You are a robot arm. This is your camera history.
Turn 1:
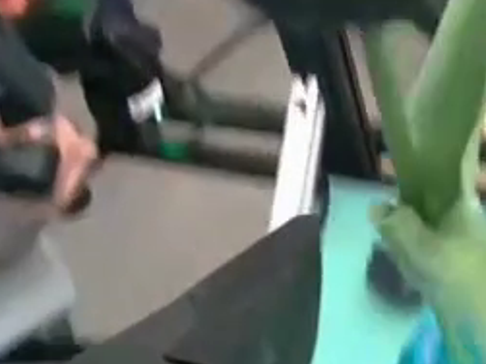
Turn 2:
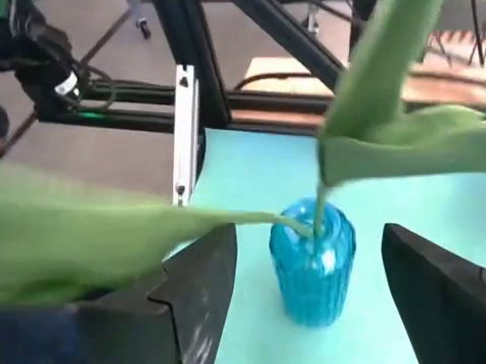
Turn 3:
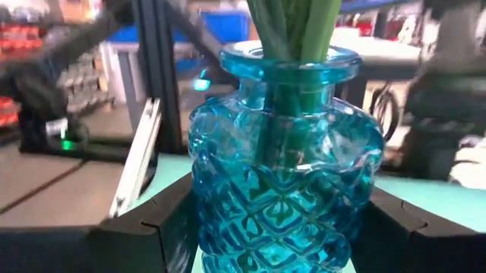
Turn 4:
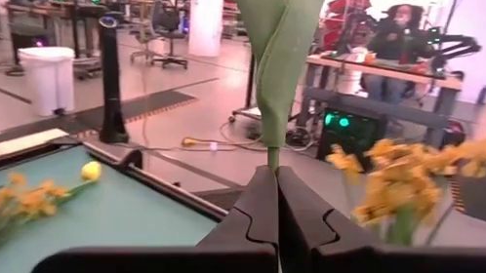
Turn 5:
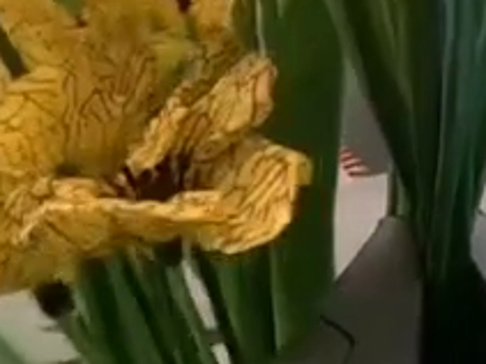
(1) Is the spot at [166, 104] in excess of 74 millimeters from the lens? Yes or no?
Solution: yes
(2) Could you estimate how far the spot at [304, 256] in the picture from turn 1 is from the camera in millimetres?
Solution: 89 millimeters
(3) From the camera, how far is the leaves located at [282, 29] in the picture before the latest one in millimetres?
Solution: 117 millimeters
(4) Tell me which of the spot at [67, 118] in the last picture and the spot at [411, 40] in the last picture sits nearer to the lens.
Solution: the spot at [411, 40] in the last picture
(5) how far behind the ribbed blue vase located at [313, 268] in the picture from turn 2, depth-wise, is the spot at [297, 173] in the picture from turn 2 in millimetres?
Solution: 166 millimeters
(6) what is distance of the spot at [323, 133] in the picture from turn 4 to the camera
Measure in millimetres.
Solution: 2715 millimeters
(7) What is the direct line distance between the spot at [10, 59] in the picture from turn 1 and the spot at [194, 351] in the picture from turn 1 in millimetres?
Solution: 330 millimeters
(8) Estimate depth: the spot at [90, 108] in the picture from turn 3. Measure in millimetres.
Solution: 2957 millimeters
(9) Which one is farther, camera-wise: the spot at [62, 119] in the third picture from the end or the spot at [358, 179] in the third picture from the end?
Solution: the spot at [62, 119] in the third picture from the end
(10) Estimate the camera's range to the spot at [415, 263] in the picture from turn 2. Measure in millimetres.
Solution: 79 millimeters
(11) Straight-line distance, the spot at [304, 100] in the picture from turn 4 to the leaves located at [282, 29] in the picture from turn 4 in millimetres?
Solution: 2934 millimeters
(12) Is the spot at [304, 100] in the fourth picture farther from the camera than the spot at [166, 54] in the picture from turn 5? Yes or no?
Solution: yes
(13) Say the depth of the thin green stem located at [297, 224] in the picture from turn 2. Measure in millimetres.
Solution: 181 millimeters
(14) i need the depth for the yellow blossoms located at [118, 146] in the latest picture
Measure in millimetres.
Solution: 136 millimeters
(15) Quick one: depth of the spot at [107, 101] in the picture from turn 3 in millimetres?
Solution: 3212 millimeters
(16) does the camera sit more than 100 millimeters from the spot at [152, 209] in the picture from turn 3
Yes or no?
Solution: no
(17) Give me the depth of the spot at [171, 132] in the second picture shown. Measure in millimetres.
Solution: 433 millimeters
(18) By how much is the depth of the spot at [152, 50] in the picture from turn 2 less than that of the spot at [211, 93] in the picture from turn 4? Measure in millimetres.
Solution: 2148 millimeters
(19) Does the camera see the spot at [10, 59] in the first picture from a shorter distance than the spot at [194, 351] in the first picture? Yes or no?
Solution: no
